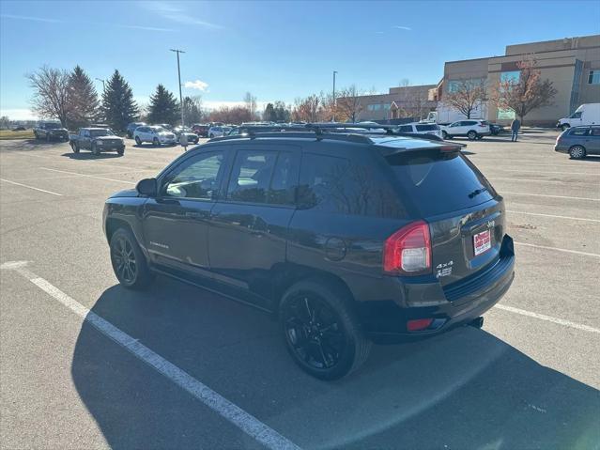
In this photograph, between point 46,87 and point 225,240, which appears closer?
point 225,240

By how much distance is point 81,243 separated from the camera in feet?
22.7

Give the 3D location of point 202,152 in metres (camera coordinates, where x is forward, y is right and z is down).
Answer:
(4.04, -0.98, -0.73)

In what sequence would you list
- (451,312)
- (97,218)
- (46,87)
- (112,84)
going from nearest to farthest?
1. (451,312)
2. (97,218)
3. (46,87)
4. (112,84)

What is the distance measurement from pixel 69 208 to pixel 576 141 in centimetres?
2141

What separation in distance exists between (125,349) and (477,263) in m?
3.06

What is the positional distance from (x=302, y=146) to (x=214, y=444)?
2.20 meters

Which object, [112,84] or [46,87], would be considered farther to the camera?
[112,84]

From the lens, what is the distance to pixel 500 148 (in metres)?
26.5

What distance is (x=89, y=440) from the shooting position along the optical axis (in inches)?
99.6

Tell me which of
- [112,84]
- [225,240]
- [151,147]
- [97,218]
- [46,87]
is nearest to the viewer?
[225,240]

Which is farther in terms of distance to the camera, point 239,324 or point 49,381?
point 239,324

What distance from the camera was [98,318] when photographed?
4.15m

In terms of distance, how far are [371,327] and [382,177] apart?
3.43 feet

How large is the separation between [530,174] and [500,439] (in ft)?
47.8

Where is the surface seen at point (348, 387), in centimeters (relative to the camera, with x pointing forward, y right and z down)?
(305, 37, 123)

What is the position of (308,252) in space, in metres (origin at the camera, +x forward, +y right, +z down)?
(2.97, 0.06, 0.20)

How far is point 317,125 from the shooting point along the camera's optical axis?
3918 mm

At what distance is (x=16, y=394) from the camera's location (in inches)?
118

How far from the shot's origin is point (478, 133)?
36105mm

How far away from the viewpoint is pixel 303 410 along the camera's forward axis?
2.80 metres

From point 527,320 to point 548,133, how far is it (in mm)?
45444

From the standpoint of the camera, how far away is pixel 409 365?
10.9ft
